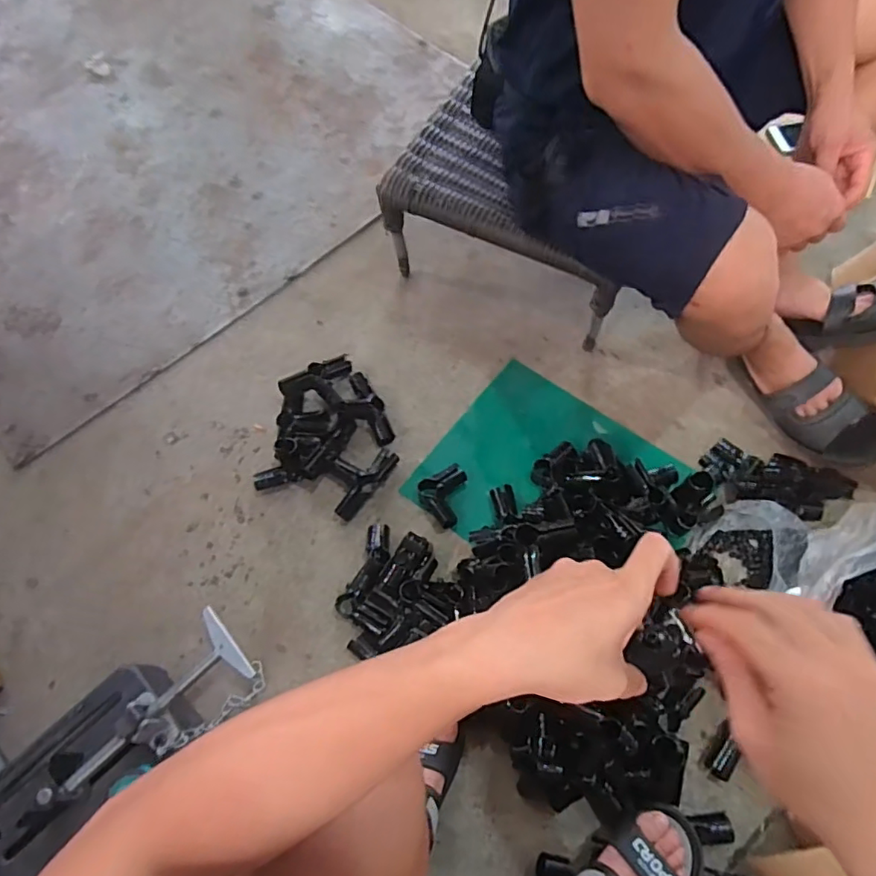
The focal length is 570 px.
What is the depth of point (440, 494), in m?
0.864
